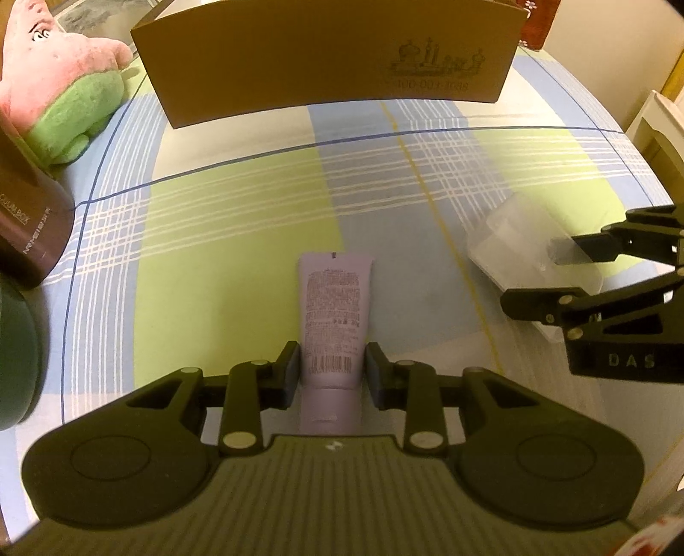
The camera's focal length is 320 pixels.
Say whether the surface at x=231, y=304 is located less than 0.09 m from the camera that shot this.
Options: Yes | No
No
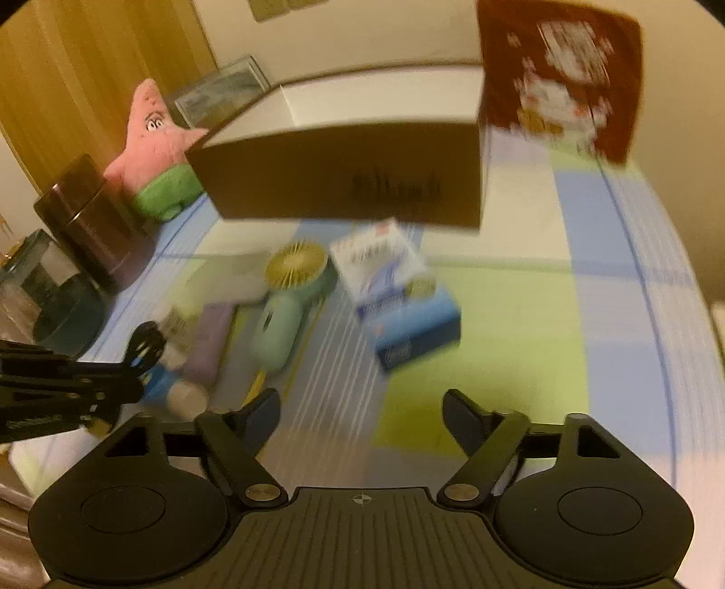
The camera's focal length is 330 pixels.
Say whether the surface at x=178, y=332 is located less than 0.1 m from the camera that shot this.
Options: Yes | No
No
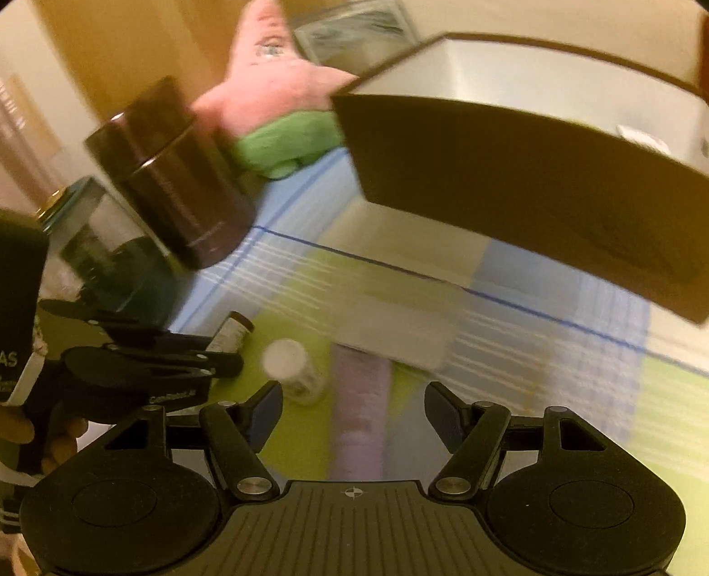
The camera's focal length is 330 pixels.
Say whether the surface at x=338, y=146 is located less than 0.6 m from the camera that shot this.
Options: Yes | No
Yes
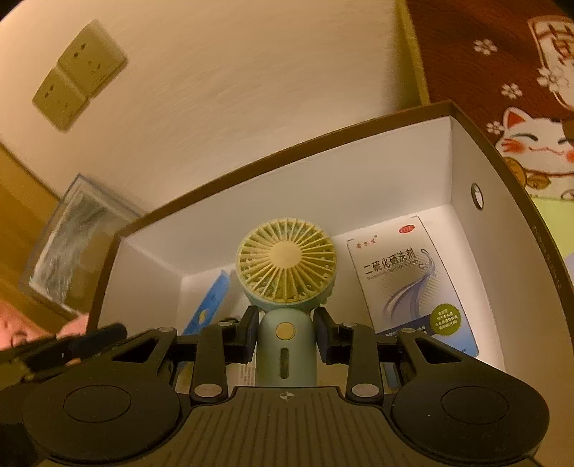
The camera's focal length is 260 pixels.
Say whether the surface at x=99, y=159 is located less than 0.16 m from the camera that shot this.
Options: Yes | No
No
